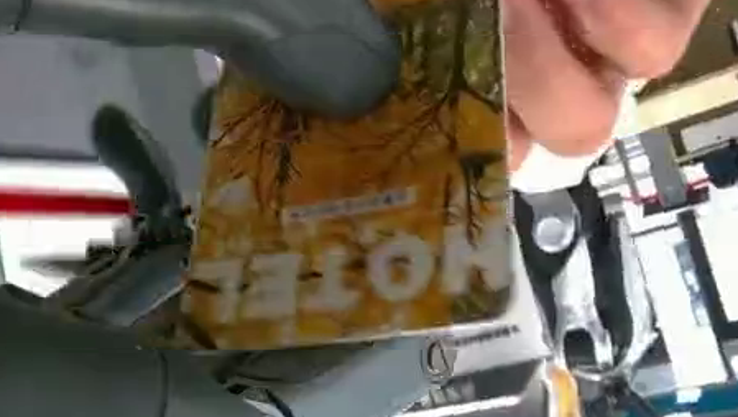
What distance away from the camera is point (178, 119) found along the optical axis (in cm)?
138.6

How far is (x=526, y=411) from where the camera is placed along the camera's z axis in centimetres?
696.6

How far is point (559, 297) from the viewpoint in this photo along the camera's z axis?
158.0 cm

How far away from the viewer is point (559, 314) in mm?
1581

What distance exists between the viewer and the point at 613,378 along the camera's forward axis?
1.712 meters

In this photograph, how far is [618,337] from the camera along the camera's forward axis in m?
1.612

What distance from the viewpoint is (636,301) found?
1.677m

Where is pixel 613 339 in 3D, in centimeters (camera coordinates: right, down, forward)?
(55.7, 29.7, 160.2)

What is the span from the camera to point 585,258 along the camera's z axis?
5.268 ft

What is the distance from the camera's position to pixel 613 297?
1.635 m
